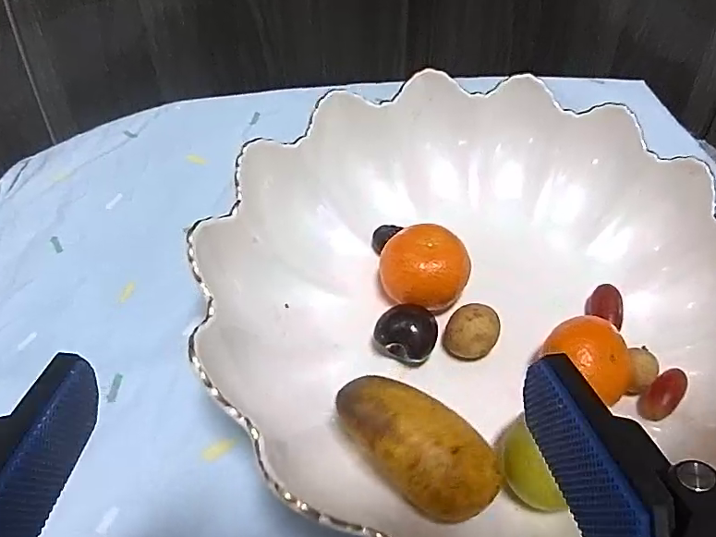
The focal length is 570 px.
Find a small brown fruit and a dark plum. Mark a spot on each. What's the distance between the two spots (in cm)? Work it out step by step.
Small brown fruit: pixel (470, 330), depth ≈ 25.3 cm
Dark plum: pixel (406, 333), depth ≈ 25.3 cm
Offset across the image ≈ 3.1 cm
Depth offset = 25.3 − 25.3 = 0.0 cm
Straight-line distance = √(offset across the image² + depth offset²) = √(3.1² + 0.0²) = 3.1 cm
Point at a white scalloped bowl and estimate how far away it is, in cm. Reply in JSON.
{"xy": [503, 148], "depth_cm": 33.1}
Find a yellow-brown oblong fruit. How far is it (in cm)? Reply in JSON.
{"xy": [417, 448], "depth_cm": 19.2}
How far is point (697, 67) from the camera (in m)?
0.409
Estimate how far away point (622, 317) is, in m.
0.261
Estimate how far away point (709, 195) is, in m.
0.258
